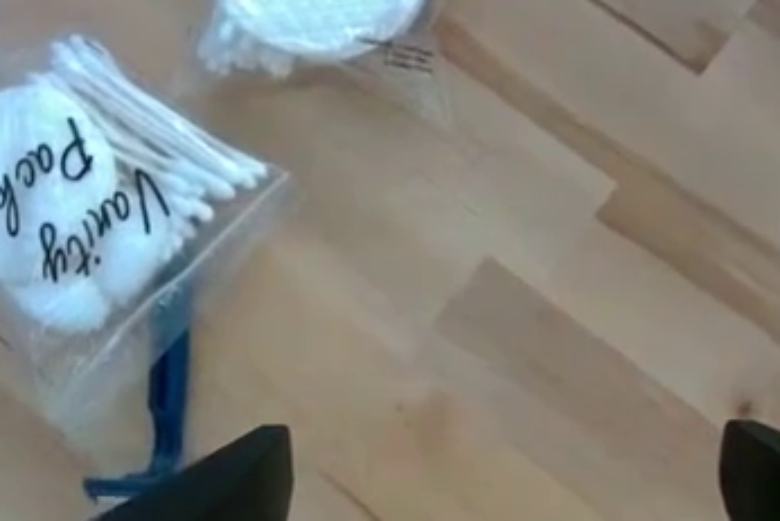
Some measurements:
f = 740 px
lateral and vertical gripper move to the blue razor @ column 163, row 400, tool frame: Left: 10.6 cm / down: 4.7 cm
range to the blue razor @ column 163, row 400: 24.1 cm
